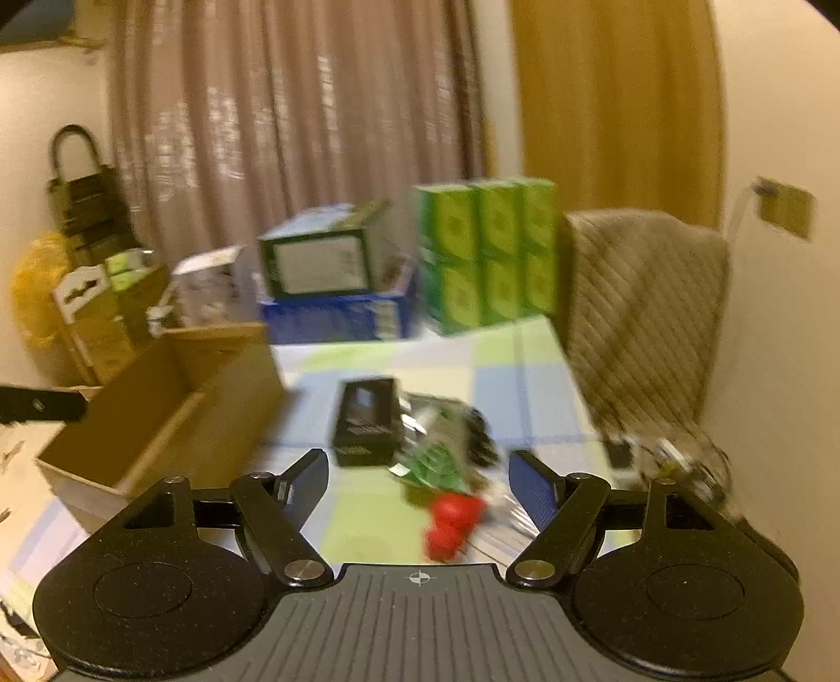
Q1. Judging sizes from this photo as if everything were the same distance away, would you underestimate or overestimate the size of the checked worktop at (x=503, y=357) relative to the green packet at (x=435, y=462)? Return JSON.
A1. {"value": "underestimate"}

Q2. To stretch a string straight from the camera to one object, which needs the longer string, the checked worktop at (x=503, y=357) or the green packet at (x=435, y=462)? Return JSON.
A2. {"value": "the checked worktop"}

